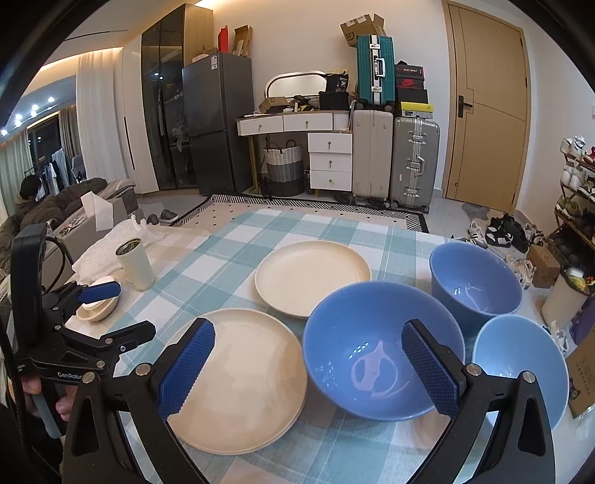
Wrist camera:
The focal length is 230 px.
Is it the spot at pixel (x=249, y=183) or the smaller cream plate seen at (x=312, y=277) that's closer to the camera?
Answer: smaller cream plate seen at (x=312, y=277)
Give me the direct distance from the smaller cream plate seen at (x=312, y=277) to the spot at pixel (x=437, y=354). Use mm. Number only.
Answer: 377
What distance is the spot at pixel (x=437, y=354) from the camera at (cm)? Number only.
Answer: 7.5
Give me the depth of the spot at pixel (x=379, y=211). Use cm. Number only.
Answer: 191.1
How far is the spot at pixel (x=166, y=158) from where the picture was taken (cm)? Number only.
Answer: 257.9
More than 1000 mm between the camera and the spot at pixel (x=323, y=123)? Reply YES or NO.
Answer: YES
